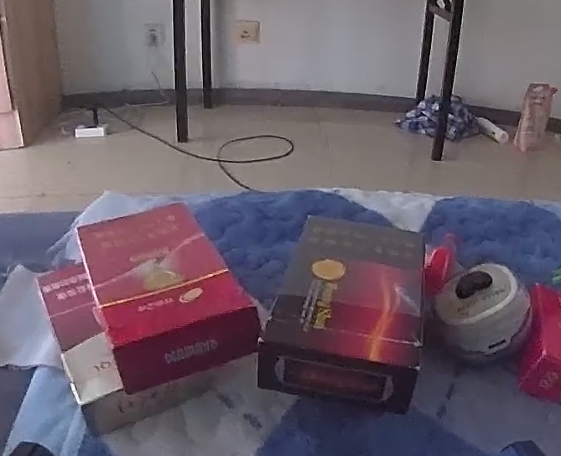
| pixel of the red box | (163,297) |
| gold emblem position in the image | (329,271) |
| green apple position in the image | Not in view. |
